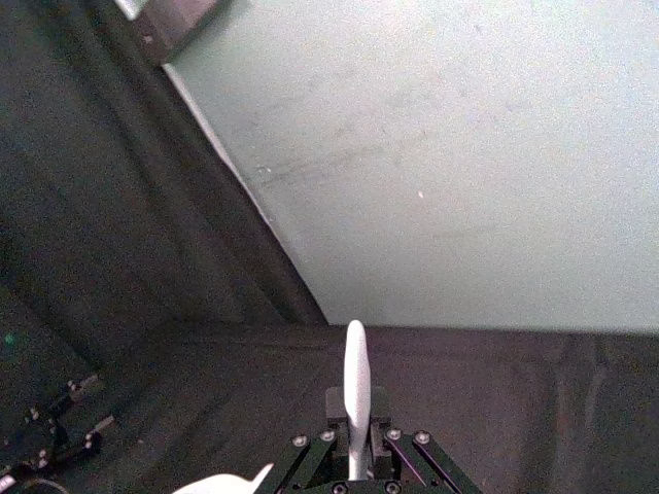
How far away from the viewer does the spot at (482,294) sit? approx. 30.4 in
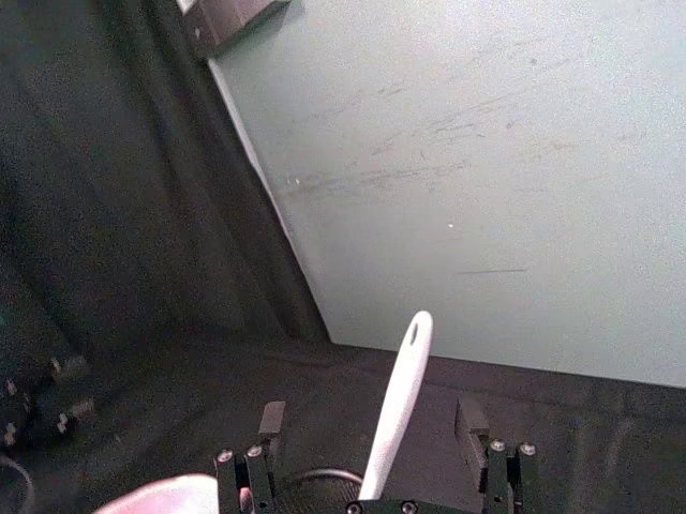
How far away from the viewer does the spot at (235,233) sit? approx. 36.9 in
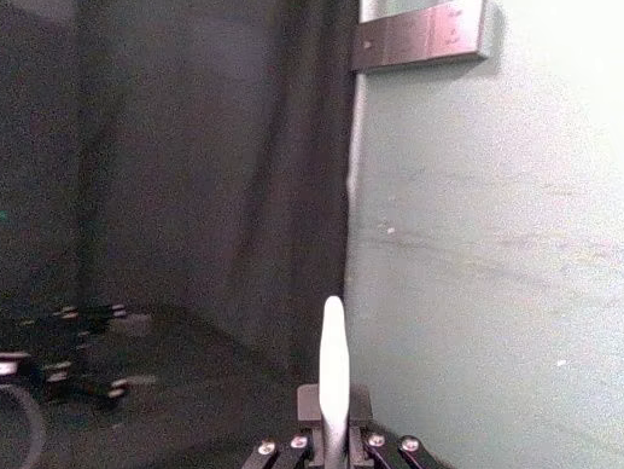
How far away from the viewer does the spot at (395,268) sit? approx. 34.1 in
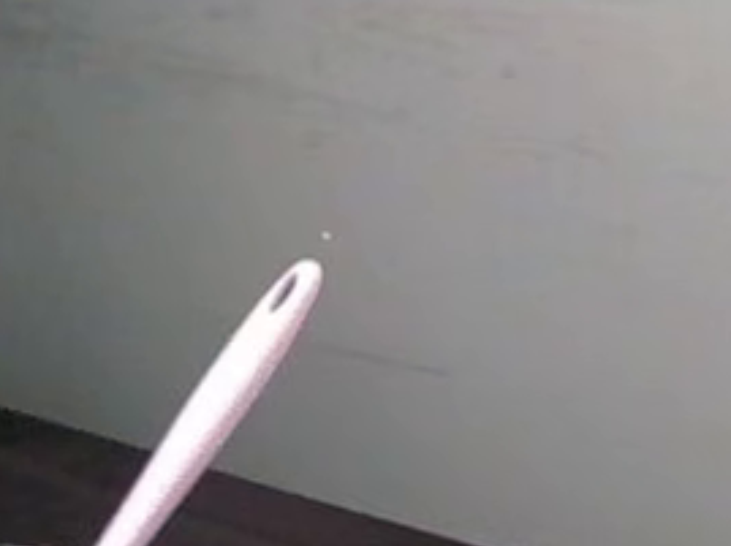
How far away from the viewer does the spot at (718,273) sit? approx. 27.1 in
